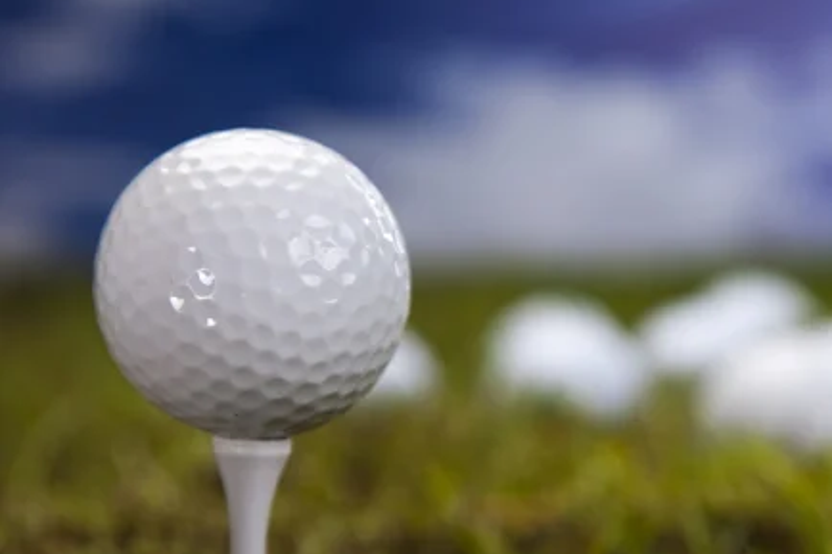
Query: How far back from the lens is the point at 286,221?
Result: ~9.4 inches
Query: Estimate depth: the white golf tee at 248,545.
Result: ~9.7 inches
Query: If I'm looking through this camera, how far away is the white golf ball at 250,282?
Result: ~9.4 inches
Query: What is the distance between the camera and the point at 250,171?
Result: ~9.6 inches
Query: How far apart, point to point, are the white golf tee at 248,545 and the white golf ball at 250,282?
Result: ~1.4 inches
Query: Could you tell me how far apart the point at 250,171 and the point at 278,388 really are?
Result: ~1.2 inches
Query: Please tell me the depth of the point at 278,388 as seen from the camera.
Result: ~9.6 inches
